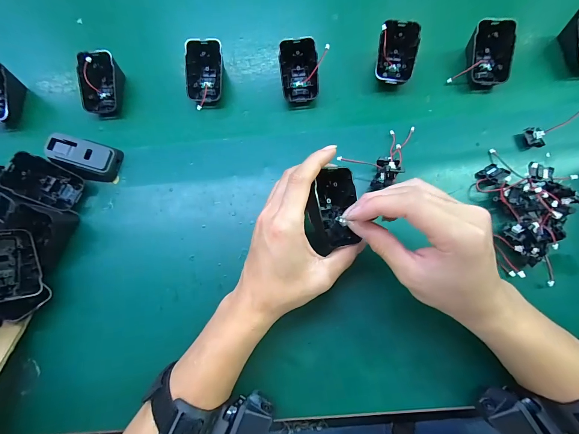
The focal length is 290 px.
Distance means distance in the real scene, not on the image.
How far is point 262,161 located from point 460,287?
0.233 m

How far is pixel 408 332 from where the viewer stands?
276 millimetres

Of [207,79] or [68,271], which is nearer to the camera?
[68,271]

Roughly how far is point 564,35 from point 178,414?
0.586 meters

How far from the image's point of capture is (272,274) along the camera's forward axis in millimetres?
227

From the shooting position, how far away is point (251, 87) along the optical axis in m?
0.364

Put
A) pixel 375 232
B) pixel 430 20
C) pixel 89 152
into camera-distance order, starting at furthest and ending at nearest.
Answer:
pixel 430 20 → pixel 89 152 → pixel 375 232

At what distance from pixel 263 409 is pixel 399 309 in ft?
0.498

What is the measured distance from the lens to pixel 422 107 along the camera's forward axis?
35.3cm

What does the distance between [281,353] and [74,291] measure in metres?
0.228

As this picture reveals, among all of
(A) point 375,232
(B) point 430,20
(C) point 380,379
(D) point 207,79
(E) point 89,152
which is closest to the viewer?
(A) point 375,232

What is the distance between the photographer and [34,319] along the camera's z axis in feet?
0.966

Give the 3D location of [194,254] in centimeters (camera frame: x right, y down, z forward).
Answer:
(-10.3, 4.1, 31.1)

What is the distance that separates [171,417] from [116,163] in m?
0.268

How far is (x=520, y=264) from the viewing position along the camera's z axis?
291 mm

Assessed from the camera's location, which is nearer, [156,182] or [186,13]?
[156,182]

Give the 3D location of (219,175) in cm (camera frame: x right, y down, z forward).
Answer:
(-8.0, -4.8, 33.0)

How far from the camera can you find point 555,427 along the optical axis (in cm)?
22.7

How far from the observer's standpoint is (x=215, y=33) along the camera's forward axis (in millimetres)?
857

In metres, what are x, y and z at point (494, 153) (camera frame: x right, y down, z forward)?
(0.227, -0.071, 0.319)

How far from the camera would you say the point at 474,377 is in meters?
0.259

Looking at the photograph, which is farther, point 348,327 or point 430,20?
point 430,20

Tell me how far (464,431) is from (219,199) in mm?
393
